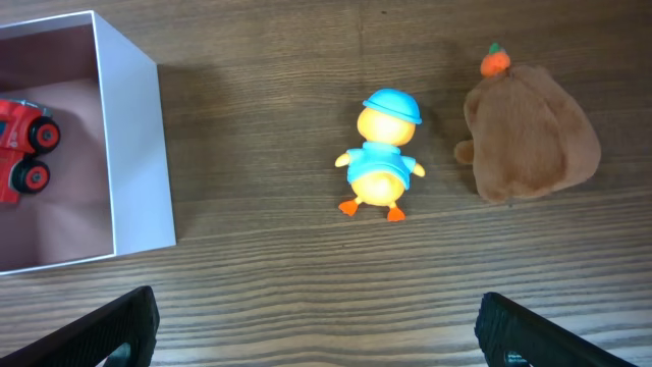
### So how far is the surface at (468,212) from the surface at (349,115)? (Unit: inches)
Straight line: 5.8 inches.

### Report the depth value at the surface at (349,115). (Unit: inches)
Roughly 12.9 inches from the viewpoint.

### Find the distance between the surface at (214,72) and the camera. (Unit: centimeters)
About 33.9 centimeters from the camera.

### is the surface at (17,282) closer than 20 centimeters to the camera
nope

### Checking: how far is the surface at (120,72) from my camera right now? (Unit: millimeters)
275 millimeters, roughly.

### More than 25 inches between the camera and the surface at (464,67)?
nope

